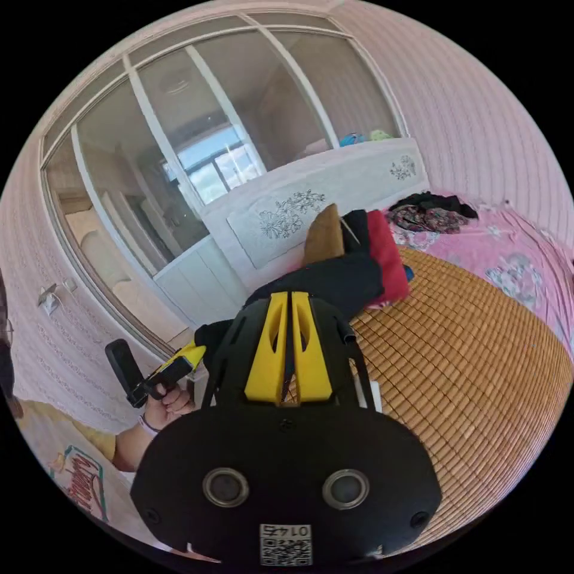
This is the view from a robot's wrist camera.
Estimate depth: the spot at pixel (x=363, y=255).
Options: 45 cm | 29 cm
45 cm
